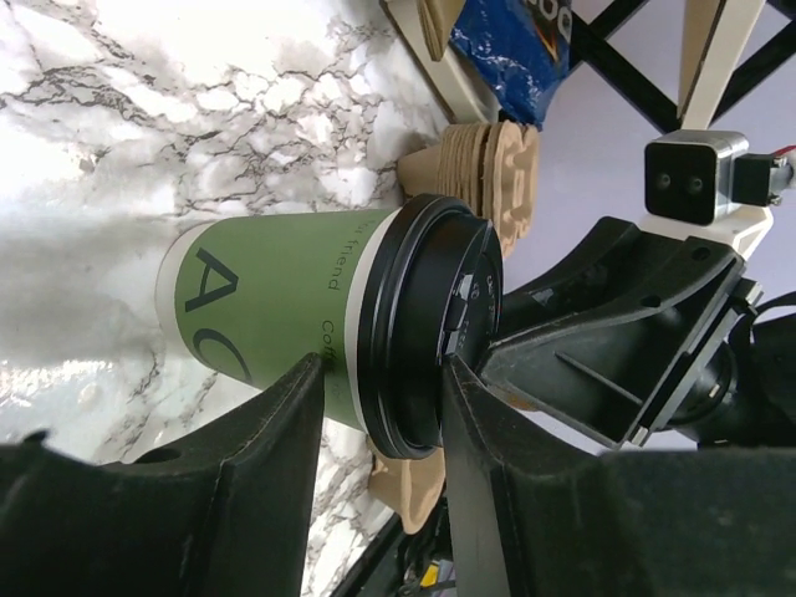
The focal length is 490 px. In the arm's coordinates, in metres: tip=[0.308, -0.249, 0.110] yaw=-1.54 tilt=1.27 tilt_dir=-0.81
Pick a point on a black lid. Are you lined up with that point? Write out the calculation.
Black lid: at (435, 282)
Where the gripper would land if lowered vertically: (253, 349)
Gap right in the picture ≈ -0.001 m
Gap up in the picture ≈ 0.027 m
Picture right, in the arm's axes = (cos(yaw), sin(yaw)) = (cos(-1.54), sin(-1.54)) = (0.031, -1.000)
Picture up, in the arm's axes = (-sin(yaw), cos(yaw)) = (1.000, 0.031)
Move = gap right · picture right + gap up · picture up = -0.001 · (0.031, -1.000) + 0.027 · (1.000, 0.031) = (0.027, 0.002) m
Goal = tip + move = (0.308, -0.249) + (0.027, 0.002) = (0.335, -0.247) m
Length of the move = √(0.027² + 0.002²) = 0.027 m
Lined up (within 0.02 m)? 0.027 ≥ 0.02, so no
